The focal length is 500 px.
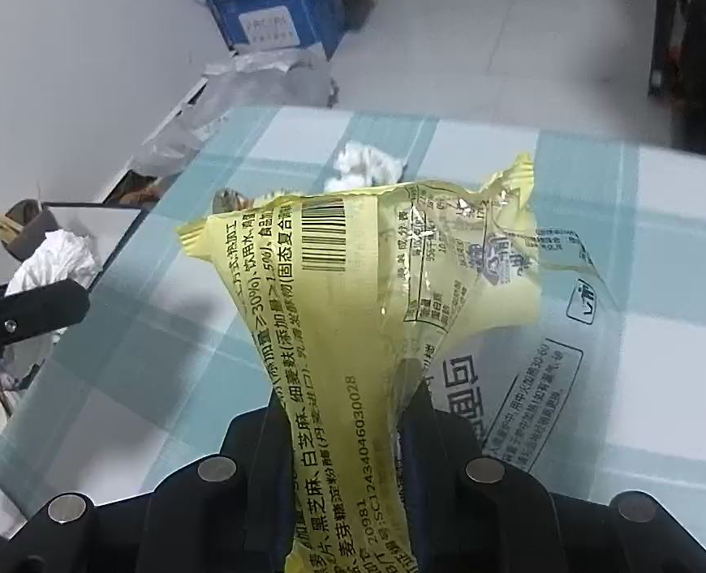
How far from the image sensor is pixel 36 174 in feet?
2.819

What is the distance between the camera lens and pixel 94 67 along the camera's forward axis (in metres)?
0.912

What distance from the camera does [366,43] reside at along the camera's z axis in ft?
4.160

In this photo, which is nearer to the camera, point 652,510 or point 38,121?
point 652,510

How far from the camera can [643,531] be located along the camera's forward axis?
6.2 cm

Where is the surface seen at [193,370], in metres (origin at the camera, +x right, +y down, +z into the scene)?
(-0.094, 0.051, 0.283)

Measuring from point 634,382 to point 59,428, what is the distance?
1.109 feet

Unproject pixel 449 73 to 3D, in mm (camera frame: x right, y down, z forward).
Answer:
(229, -500, 1089)

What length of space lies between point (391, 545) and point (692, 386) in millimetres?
183

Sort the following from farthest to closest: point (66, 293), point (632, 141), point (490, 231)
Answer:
point (632, 141) > point (66, 293) > point (490, 231)

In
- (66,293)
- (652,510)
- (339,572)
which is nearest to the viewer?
(652,510)

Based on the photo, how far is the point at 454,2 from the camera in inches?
51.33

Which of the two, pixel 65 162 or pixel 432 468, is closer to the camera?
pixel 432 468

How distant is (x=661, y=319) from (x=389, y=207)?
189mm

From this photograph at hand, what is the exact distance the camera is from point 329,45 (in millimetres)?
1253

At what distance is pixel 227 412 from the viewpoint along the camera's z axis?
0.859 ft

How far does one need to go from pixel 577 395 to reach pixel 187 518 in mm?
197

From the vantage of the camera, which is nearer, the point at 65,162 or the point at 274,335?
the point at 274,335

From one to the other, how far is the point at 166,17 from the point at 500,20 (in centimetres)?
88.3

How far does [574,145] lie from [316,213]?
0.260 m

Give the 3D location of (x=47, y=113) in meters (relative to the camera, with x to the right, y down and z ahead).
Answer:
(-0.632, -0.344, 0.845)

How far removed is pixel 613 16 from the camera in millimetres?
1079

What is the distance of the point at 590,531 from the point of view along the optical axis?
0.068 m
